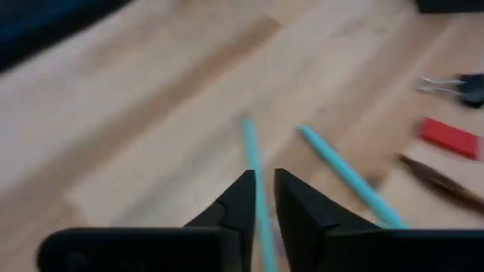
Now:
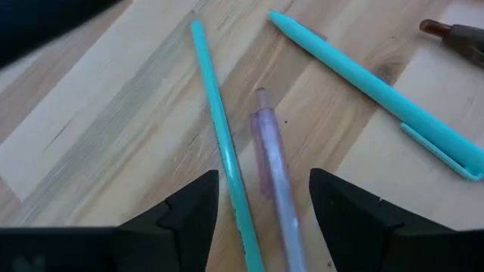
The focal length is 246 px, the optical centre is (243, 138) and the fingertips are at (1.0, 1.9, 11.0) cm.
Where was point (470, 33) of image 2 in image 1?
[427, 169]
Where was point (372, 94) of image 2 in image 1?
[360, 192]
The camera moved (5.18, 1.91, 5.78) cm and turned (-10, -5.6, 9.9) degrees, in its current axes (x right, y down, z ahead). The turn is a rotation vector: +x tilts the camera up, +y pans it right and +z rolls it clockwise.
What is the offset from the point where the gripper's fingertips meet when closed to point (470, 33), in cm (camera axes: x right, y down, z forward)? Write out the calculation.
Match in image 1: (427, 169)
Lens distortion: small
Corrected for the turn = (427, 169) rotated by (10, 5.6, -9.9) degrees = (468, 90)
Parallax in y = 90 − 33 = 57 px
Pixels from centre = 90 − 138 = -48 px
Depth = (focal length × move down − pixels from centre × move ahead) / parallax = (246 × 1.91 − (-48) × 5.78) / 57 = (469.86 − (-277.44)) / 57 = 747.3 / 57 = 13.1 cm
Right of the camera ≈ 12.2 cm
Down from the camera ≈ -5.7 cm
From the fingertips = (right, down, depth) − fingertips = (12.2, -5.7, 13.1) − (1.0, 1.9, 11.0) = (11.2, -7.6, 2.1) cm
Between the fingers? no
